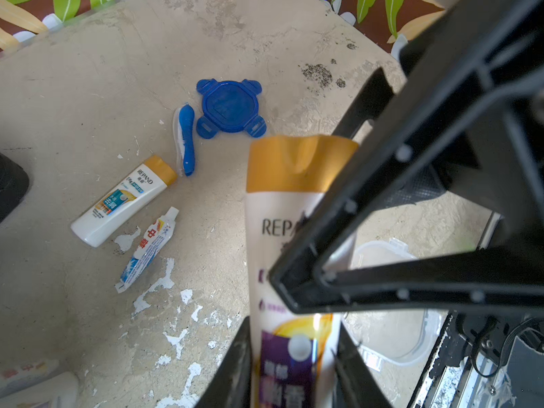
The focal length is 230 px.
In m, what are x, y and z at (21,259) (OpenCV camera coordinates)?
(-0.280, 0.058, 0.284)

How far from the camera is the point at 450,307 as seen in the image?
0.168 ft

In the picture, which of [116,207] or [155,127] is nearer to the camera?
[116,207]

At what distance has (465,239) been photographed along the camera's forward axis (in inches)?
13.12

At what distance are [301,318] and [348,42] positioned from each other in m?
0.519

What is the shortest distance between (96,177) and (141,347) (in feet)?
0.679

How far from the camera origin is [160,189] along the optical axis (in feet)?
0.992

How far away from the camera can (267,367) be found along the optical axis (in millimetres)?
73

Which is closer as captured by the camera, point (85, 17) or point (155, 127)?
point (155, 127)

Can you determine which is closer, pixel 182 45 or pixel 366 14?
pixel 182 45

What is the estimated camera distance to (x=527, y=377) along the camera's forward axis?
27.5cm

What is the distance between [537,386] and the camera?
10.73 inches

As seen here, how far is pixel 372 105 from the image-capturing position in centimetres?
10.6

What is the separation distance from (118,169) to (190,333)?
21.9 cm

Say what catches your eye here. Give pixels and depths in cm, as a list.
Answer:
- orange-tan cap (293, 167): 7.2 cm

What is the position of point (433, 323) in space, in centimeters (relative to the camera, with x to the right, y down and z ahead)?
(21.9, 15.1, 29.2)

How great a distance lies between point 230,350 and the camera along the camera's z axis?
7.6 cm

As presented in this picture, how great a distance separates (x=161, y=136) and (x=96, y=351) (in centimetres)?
25.4
